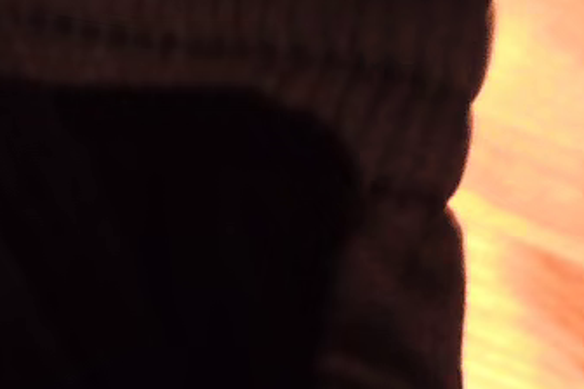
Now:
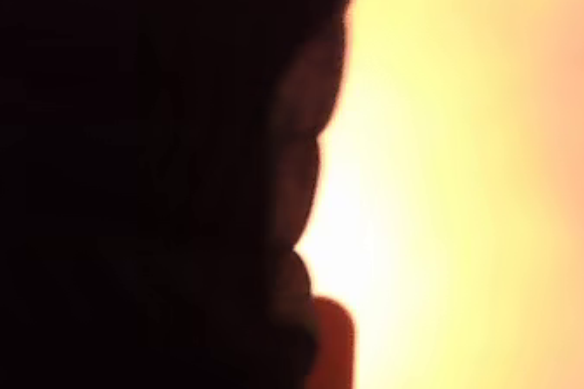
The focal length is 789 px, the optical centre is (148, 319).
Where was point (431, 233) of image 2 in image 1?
out of view
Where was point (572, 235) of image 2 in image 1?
out of view
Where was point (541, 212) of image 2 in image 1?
out of view
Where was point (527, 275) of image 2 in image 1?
out of view
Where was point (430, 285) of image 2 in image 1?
out of view
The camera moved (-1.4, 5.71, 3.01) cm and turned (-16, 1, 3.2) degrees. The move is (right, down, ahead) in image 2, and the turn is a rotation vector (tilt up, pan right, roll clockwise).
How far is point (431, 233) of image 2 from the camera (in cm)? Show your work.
Same point in image 1: out of view, so can't triangulate
Depth by eye: about 12.6 cm
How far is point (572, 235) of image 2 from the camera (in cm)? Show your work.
Same point in image 1: out of view, so can't triangulate
Depth by eye: about 12.7 cm
